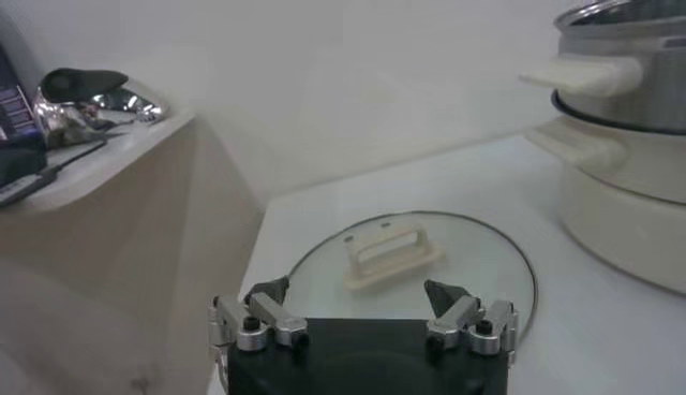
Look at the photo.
Where in the image do you see a cream handle, and how far from the camera (in cm)?
Answer: (390,252), 39 centimetres
